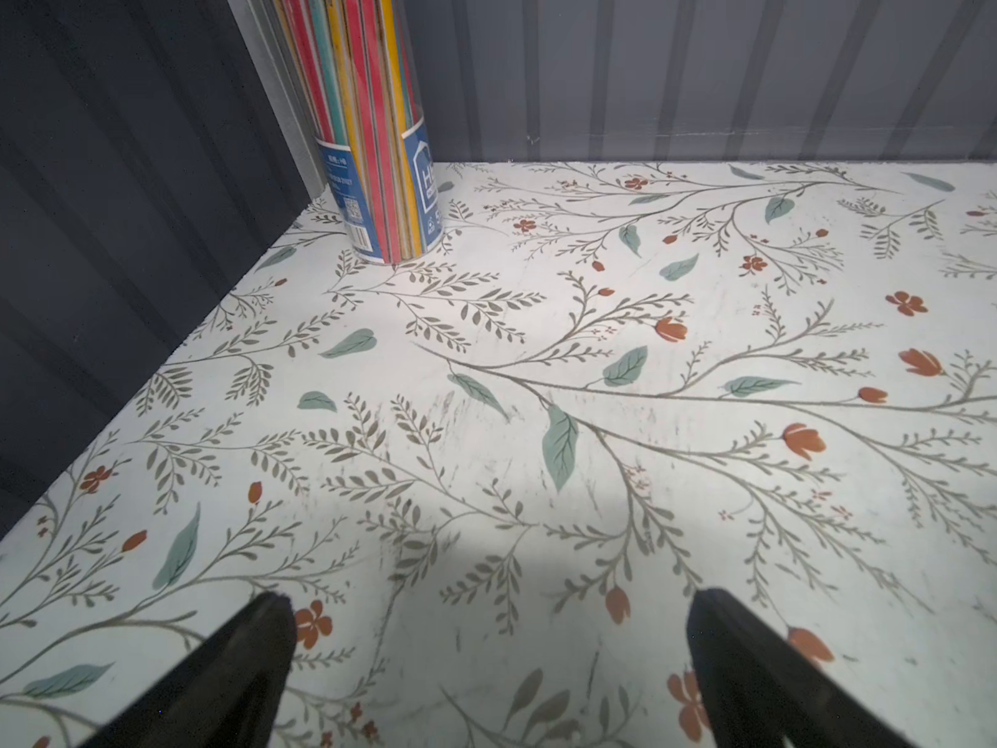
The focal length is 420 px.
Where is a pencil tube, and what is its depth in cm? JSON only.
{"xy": [381, 163], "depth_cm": 23.9}
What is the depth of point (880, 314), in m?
0.209
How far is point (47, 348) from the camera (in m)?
0.242
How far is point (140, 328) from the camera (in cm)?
28.9
